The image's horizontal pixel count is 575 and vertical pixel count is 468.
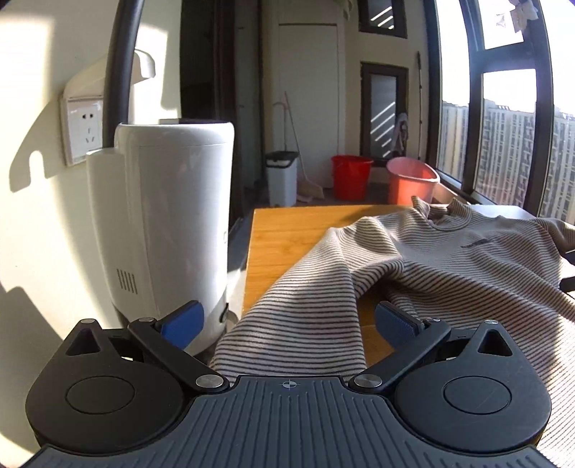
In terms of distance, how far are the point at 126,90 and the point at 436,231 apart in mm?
366

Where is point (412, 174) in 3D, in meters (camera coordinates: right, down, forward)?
(0.966, -0.509, 1.909)

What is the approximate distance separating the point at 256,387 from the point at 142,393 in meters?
0.028

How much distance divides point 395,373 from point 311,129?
2195mm

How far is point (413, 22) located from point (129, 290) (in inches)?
104.00

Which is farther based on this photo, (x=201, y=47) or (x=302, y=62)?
(x=302, y=62)

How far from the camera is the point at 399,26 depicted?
161.6cm

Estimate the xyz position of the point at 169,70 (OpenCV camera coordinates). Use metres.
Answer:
(-0.286, -0.405, 0.510)

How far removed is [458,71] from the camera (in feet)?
4.740

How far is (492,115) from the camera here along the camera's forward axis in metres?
1.188

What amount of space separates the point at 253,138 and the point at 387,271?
79.65 inches

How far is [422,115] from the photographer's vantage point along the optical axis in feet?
6.320

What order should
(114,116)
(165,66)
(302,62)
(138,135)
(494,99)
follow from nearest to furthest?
(138,135), (114,116), (165,66), (494,99), (302,62)

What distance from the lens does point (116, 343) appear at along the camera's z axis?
0.253 feet

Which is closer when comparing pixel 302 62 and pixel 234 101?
pixel 234 101

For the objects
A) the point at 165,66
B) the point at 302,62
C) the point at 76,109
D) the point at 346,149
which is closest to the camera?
the point at 76,109

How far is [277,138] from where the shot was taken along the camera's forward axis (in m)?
2.065

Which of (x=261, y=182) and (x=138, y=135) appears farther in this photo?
(x=261, y=182)

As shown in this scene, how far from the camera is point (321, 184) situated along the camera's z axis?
7.172 ft

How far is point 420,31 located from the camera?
159.6 centimetres

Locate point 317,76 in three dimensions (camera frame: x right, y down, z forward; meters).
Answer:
(0.235, -1.304, 1.881)

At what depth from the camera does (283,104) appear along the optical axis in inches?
77.87

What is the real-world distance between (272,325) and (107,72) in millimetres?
265
